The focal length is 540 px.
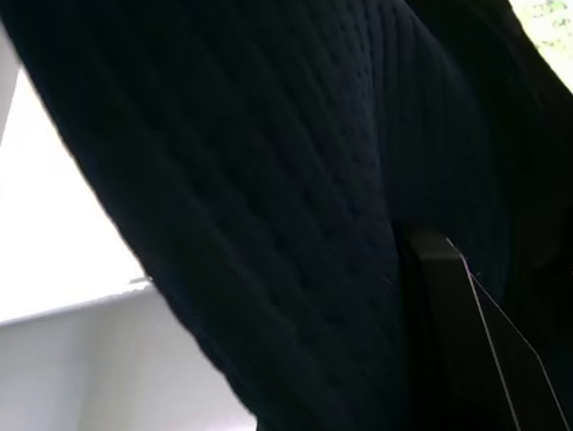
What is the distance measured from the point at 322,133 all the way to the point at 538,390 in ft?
0.135

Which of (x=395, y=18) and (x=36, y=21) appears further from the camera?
(x=395, y=18)

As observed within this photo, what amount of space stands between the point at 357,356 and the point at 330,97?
1.32 inches

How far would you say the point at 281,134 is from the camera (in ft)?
0.214

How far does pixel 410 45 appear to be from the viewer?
107 millimetres

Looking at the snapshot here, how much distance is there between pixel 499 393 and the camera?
60 mm

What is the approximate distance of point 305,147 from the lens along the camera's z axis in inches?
2.63

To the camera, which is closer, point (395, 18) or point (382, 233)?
point (382, 233)

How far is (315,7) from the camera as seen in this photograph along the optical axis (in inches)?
2.90

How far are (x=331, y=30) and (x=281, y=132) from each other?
0.066ft

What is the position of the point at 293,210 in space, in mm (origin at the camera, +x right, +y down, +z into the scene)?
(1, -1, 64)

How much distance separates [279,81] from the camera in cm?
6.7

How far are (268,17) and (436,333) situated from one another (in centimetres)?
4.5

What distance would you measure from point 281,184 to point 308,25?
2.4cm

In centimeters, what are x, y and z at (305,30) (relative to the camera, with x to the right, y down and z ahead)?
(0.3, -2.5, 7.1)

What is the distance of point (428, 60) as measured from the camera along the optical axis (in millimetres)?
112

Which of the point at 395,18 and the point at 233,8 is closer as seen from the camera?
the point at 233,8

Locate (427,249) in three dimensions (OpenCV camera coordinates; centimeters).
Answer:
(2.0, 0.5, 7.7)

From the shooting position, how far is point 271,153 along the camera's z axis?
6.5cm

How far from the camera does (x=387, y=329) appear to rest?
2.65 inches
